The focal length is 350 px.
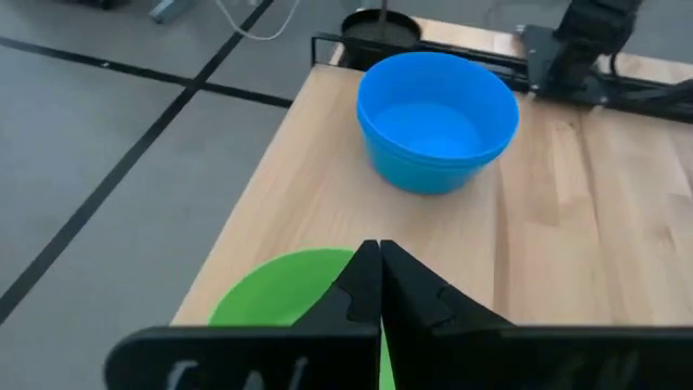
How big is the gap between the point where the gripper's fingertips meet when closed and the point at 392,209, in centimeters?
16.7

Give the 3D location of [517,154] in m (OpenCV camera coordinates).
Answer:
(0.250, -0.066, 0.520)

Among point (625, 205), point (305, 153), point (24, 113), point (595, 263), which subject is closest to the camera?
point (305, 153)

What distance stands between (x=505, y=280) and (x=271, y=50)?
2.088 meters

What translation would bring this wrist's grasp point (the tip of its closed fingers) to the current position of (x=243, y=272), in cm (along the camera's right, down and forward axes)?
(-8.3, 3.2, 13.0)

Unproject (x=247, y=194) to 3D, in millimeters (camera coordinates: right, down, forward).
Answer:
(-81, -3, 279)

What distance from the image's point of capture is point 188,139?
1643 millimetres

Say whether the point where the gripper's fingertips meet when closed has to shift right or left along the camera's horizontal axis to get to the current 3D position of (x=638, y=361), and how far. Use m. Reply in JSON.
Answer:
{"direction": "right", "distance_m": 0.019}

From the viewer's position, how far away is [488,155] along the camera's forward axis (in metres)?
0.235

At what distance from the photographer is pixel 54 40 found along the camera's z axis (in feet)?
6.732

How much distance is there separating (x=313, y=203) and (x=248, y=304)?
0.112m

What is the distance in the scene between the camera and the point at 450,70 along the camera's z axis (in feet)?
0.993

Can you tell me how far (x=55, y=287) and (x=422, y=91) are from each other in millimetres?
1461

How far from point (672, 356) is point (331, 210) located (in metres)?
0.241

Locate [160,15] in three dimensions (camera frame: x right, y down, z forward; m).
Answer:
(-1.217, -1.179, 2.238)

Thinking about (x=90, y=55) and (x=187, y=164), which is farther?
(x=90, y=55)

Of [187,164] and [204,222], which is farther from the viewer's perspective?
[187,164]

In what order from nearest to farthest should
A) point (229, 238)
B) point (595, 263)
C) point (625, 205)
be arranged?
point (229, 238), point (595, 263), point (625, 205)

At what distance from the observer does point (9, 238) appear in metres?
1.303

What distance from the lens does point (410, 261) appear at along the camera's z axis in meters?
0.087

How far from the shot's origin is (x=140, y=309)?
1.173 metres

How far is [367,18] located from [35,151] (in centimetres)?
176.8

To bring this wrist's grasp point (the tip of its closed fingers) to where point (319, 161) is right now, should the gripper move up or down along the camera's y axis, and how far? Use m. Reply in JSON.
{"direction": "up", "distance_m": 0.050}

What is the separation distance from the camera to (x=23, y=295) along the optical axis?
1185 mm

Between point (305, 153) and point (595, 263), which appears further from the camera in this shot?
point (595, 263)

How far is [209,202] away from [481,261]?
4.476 ft

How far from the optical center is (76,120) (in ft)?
5.511
